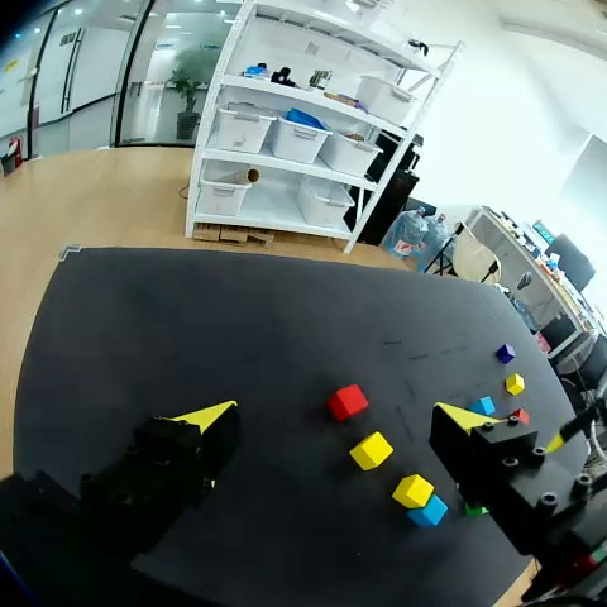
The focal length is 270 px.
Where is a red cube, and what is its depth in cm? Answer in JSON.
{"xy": [349, 401], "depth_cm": 28.1}
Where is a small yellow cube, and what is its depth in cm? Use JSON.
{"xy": [515, 385], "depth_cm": 44.2}
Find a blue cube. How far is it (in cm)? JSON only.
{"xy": [428, 517], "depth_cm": 21.2}
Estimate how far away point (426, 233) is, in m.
2.012
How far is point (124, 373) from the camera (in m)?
0.212
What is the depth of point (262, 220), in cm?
145.8
